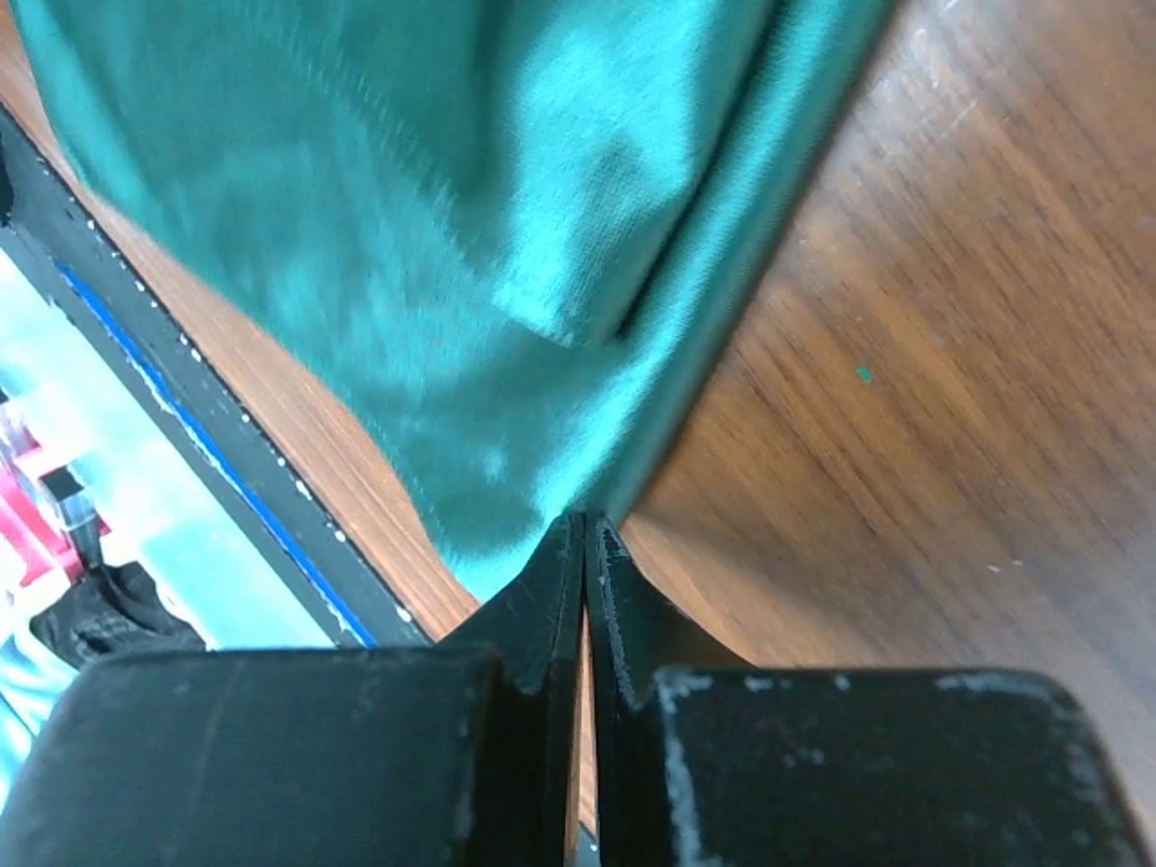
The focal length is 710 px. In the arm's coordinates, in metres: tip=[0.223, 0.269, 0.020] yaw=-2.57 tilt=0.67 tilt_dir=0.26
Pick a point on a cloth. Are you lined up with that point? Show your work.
Cloth: at (503, 215)
Spot straight below the gripper: (619, 498)
Offset right in the image: about -0.019 m
Offset up in the image: about 0.063 m
Image right, in the arm's axes = (cos(yaw), sin(yaw)) = (cos(-2.57), sin(-2.57)) = (-0.841, -0.541)
Image up, in the arm's axes = (-sin(yaw), cos(yaw)) = (0.541, -0.841)
Move = offset right * image right + offset up * image up = -0.019 * (-0.841, -0.541) + 0.063 * (0.541, -0.841) = (0.050, -0.043) m
Target = tip + move = (0.223, 0.269) + (0.050, -0.043) = (0.273, 0.226) m
Distance to move = sqrt(0.050^2 + (-0.043)^2) = 0.066 m
Lined up (within 0.02 m)? 0.066 >= 0.02, so no
